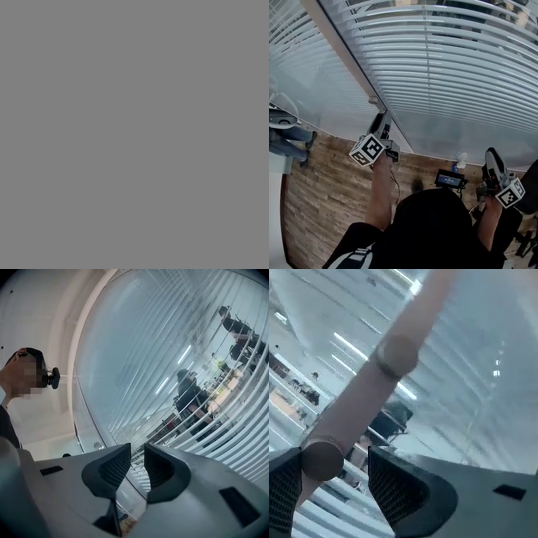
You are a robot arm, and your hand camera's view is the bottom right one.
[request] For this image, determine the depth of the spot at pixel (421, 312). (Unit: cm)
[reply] 13.3cm
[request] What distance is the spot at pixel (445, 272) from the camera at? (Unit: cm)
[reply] 15.4cm
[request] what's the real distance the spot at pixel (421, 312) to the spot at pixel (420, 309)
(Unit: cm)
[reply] 0.3cm
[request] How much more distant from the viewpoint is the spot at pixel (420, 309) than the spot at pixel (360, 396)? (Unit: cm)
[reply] 2.1cm
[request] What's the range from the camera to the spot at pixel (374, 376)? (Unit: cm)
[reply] 11.6cm
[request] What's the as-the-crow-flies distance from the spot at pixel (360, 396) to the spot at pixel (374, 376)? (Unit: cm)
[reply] 1.9cm
